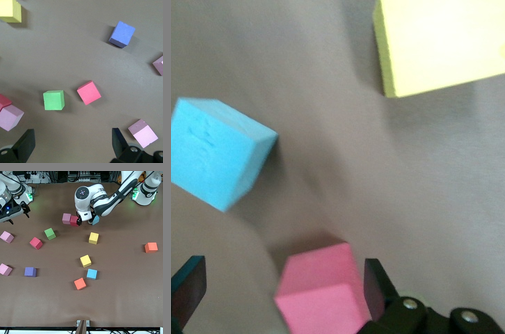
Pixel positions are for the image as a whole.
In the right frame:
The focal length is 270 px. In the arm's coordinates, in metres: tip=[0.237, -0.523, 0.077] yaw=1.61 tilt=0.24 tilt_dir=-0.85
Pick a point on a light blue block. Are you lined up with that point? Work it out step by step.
Light blue block: pixel (213, 152)
Going straight down, the gripper lands at: (309, 215)
Gap right in the image ≈ -0.056 m
Gap up in the image ≈ 0.068 m
Image right, in the arm's axes = (cos(yaw), sin(yaw)) = (cos(1.61), sin(1.61)) = (-0.039, 0.999)
Image up, in the arm's axes = (-sin(yaw), cos(yaw)) = (-0.999, -0.039)
Move = gap right * image right + gap up * image up = -0.056 * (-0.039, 0.999) + 0.068 * (-0.999, -0.039) = (-0.066, -0.059) m
Goal = tip + move = (0.237, -0.523) + (-0.066, -0.059) = (0.171, -0.582) m
Distance to move = sqrt((-0.066)^2 + (-0.059)^2) = 0.089 m
Lined up (within 0.02 m)? 0.089 >= 0.02, so no
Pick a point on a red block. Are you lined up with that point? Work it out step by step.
Red block: pixel (320, 293)
Going straight down, the gripper lands at: (309, 215)
Gap right in the image ≈ 0.019 m
Gap up in the image ≈ -0.035 m
Image right, in the arm's axes = (cos(yaw), sin(yaw)) = (cos(1.61), sin(1.61)) = (-0.039, 0.999)
Image up, in the arm's axes = (-sin(yaw), cos(yaw)) = (-0.999, -0.039)
Move = gap right * image right + gap up * image up = 0.019 * (-0.039, 0.999) + (-0.035) * (-0.999, -0.039) = (0.034, 0.020) m
Goal = tip + move = (0.237, -0.523) + (0.034, 0.020) = (0.271, -0.503) m
Distance to move = sqrt(0.034^2 + 0.020^2) = 0.039 m
Lined up (within 0.02 m)? 0.039 >= 0.02, so no
